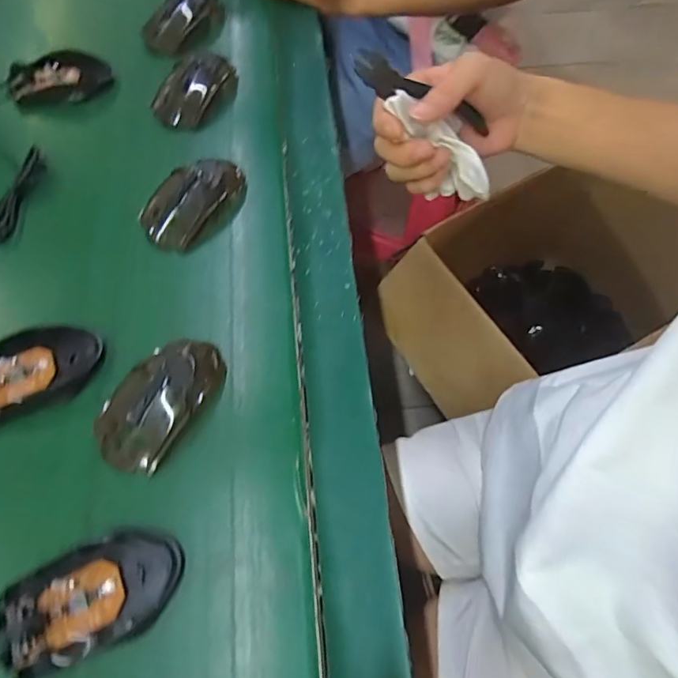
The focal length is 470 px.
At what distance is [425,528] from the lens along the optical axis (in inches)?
21.02

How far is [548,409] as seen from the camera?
0.51 metres

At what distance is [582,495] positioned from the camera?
0.34 meters

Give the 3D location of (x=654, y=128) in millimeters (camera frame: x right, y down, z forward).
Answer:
(237, -159, 371)

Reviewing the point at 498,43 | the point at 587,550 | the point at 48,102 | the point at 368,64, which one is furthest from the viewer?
the point at 498,43

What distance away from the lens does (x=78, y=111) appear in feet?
1.67

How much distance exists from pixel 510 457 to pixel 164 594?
0.35 m

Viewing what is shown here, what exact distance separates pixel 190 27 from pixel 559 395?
594mm

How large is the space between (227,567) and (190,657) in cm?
5.3

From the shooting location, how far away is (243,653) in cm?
28.9

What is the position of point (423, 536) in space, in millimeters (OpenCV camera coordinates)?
(92, 220, 533)

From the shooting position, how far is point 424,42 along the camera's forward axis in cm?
77.4

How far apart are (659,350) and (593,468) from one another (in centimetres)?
9.6

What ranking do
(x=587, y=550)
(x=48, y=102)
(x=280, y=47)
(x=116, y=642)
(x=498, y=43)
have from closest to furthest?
(x=116, y=642), (x=587, y=550), (x=48, y=102), (x=280, y=47), (x=498, y=43)

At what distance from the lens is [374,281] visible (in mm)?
1326

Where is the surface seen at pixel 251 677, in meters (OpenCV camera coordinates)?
(-0.053, 0.204, 0.282)

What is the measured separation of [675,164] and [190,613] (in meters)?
0.47

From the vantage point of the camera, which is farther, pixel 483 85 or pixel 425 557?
pixel 425 557

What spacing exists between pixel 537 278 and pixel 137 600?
3.924 feet

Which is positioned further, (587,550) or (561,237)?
(561,237)

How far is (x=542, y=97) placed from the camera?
37.5 cm

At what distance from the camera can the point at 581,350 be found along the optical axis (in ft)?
3.76

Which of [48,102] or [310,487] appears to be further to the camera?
[48,102]
